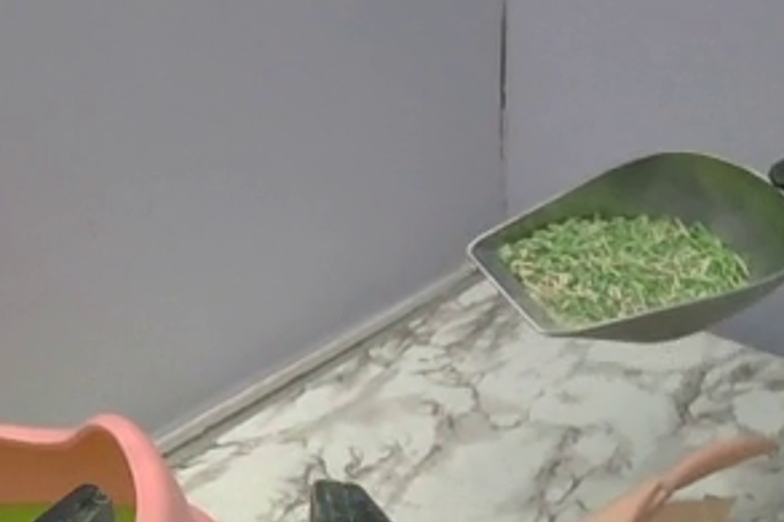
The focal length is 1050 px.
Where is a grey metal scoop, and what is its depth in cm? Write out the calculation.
Pixel: (718, 194)
Edges: (605, 172), (685, 333)
Size in the image = √((685 − 605)² + (333 − 172)²) = 180 px
Physical size ≈ 7.5 cm
Depth = focal length × physical size ÷ size in the image = 1050 × 7.5 ÷ 180 = 43.8 cm
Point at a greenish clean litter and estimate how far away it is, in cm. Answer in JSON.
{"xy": [592, 269], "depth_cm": 41.1}
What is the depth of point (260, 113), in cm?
74.0
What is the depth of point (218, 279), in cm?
76.8
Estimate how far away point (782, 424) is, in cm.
71.1
